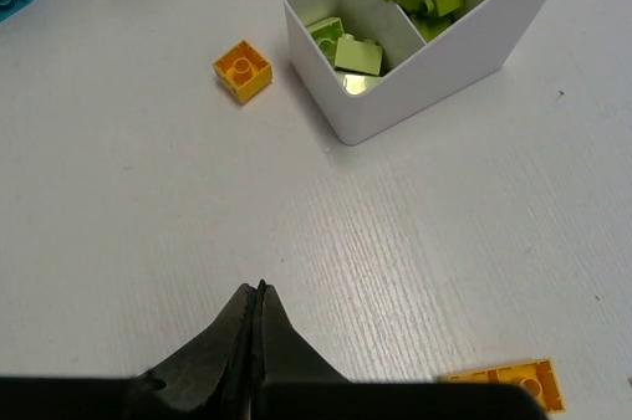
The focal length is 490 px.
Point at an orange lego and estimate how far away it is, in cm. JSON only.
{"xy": [243, 67], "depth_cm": 37.0}
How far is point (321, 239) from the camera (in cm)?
34.7
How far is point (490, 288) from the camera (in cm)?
32.9
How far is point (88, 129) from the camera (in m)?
0.384
